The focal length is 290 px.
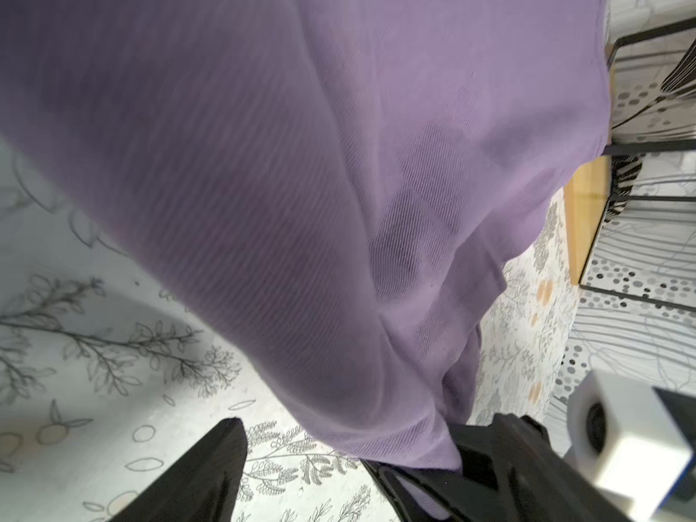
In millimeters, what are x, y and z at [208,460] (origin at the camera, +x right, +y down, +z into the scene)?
(-35, 48, 76)

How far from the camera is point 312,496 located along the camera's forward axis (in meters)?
0.16

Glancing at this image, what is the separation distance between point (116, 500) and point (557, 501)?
0.13 metres

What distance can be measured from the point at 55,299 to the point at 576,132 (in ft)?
1.01

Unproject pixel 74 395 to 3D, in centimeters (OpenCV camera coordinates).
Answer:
(-7.8, 3.6, 8.7)

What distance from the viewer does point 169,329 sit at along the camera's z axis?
3.94 inches

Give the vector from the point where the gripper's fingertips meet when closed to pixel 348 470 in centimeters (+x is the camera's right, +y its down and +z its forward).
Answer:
(-0.3, 7.2, 8.7)

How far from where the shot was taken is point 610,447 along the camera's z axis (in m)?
0.10

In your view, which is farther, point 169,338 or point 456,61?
point 456,61

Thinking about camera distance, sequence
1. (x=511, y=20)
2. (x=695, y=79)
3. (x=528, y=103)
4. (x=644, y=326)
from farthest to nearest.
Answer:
(x=644, y=326)
(x=695, y=79)
(x=528, y=103)
(x=511, y=20)

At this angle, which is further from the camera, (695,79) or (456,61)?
(695,79)

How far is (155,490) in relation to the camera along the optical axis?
0.07 m

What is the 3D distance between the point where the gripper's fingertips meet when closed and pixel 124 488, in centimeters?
8.1

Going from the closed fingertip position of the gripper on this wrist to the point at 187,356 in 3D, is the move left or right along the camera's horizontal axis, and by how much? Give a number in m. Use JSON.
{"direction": "left", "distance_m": 0.060}

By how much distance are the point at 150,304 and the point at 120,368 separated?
20 millimetres

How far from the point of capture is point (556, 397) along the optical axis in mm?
630

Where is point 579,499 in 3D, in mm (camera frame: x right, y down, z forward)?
(48, 46, 58)

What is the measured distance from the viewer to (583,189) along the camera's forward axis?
0.41m

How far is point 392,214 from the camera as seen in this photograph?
0.435 feet

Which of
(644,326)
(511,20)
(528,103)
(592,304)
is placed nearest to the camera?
(511,20)

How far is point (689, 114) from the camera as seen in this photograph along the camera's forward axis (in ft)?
1.50

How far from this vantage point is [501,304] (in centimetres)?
31.0

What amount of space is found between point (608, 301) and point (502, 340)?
518 mm

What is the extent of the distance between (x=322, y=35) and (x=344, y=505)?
23.2cm

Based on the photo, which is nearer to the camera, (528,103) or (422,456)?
(422,456)

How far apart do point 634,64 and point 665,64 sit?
0.04 metres

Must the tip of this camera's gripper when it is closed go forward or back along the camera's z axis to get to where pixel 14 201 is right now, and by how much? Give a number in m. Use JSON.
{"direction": "back", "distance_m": 0.022}
